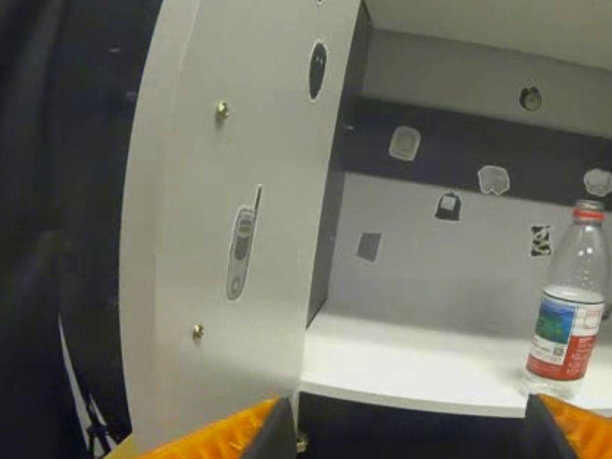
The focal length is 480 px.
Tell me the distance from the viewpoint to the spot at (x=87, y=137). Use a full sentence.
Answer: The spot at (x=87, y=137) has a depth from the camera of 86.4 centimetres.
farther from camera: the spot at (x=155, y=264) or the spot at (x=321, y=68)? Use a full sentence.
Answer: Between the spot at (x=155, y=264) and the spot at (x=321, y=68), the greater distance from the camera belongs to the spot at (x=321, y=68).
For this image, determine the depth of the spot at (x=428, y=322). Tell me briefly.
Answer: The depth at the spot at (x=428, y=322) is 62.8 centimetres.
